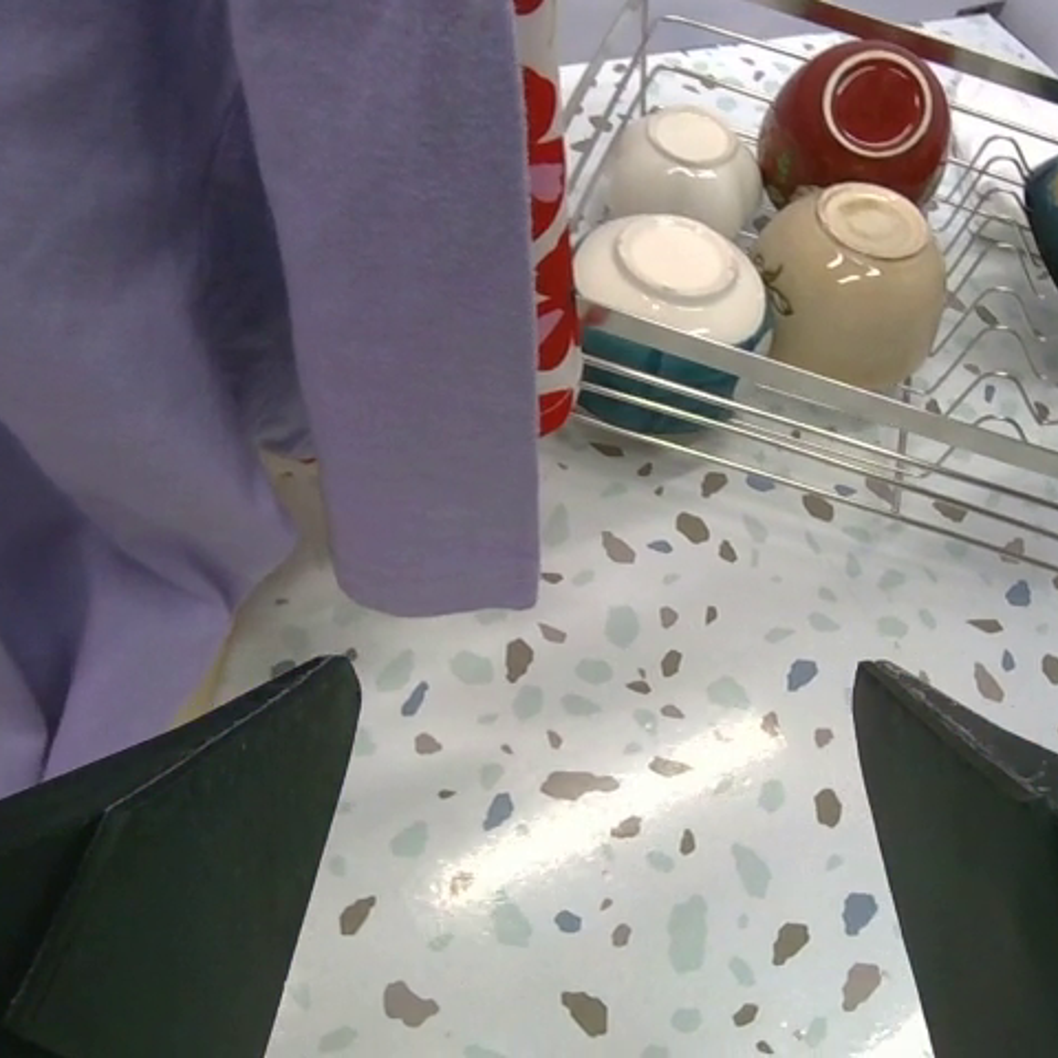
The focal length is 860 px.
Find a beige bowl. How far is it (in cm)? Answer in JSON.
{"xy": [849, 263], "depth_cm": 42.2}
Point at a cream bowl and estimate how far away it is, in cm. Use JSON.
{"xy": [664, 270], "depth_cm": 38.7}
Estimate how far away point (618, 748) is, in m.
0.361
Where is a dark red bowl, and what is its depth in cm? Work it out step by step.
Location: (860, 115)
Endpoints: (763, 124), (948, 121)
Size in the image = sqrt((948 - 763)**2 + (124 - 121)**2) = 185 px
True size ~ 10.5 cm
Depth = focal length * true size / size in the image = 860 * 10.5 / 185 = 48.8 cm
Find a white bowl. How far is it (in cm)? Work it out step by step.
Location: (677, 164)
Endpoints: (611, 154), (761, 181)
Size in the image = sqrt((761 - 611)**2 + (181 - 154)**2) = 152 px
True size ~ 8.9 cm
Depth = focal length * true size / size in the image = 860 * 8.9 / 152 = 50.4 cm
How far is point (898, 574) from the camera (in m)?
0.436
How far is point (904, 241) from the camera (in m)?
0.432
